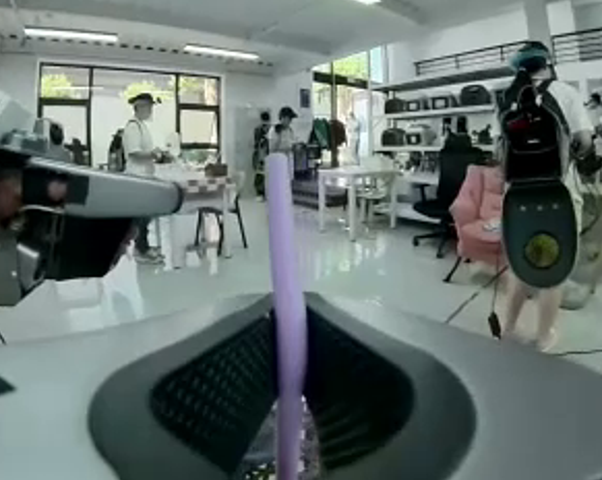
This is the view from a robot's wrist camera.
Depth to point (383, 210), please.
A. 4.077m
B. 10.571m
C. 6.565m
A.
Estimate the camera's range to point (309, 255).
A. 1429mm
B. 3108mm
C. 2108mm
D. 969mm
B.
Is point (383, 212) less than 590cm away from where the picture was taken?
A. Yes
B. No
A.
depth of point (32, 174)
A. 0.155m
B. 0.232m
A.
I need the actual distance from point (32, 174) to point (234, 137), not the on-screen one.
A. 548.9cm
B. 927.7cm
A.
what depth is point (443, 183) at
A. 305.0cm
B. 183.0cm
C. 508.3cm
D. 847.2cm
A.
